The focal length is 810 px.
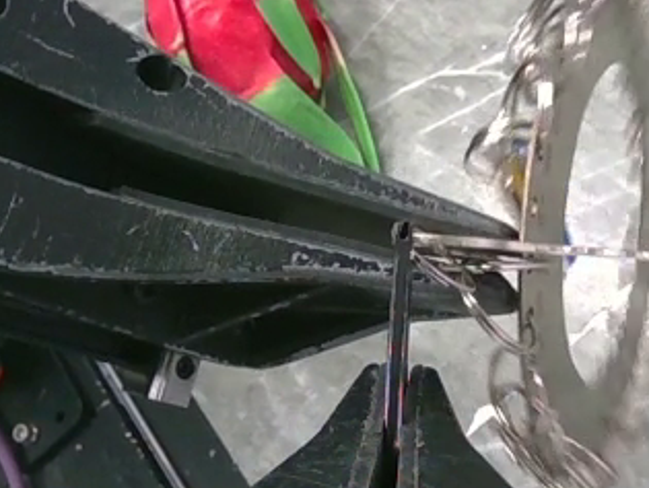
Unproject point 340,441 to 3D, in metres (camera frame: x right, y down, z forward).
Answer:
(0.002, 0.026, 0.105)

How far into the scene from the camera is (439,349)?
0.393 metres

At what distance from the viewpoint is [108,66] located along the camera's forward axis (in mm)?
162

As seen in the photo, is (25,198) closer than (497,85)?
Yes

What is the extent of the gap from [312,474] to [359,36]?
415 mm

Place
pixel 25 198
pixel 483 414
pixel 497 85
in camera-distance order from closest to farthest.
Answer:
pixel 25 198 < pixel 483 414 < pixel 497 85

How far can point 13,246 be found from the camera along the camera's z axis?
15.2 cm

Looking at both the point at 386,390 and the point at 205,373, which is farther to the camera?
the point at 205,373

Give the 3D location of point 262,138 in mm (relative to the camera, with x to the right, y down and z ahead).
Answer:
(-12, -21, 165)

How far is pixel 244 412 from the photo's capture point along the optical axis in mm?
428

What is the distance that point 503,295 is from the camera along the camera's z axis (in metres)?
0.159

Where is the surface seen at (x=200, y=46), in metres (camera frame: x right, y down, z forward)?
(-0.061, -0.099, 0.422)

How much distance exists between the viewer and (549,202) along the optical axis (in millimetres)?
164

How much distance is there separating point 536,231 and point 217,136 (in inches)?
2.61

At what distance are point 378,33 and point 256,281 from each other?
1.135 feet

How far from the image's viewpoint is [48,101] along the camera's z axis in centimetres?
16.1

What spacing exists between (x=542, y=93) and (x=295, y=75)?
0.898 ft

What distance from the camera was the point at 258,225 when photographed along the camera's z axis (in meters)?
0.162

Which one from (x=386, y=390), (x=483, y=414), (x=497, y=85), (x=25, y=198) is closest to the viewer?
(x=386, y=390)

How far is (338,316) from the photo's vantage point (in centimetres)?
18.8

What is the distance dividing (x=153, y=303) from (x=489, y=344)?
23.1 centimetres

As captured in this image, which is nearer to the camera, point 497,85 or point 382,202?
point 382,202

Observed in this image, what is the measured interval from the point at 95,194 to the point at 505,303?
0.267ft
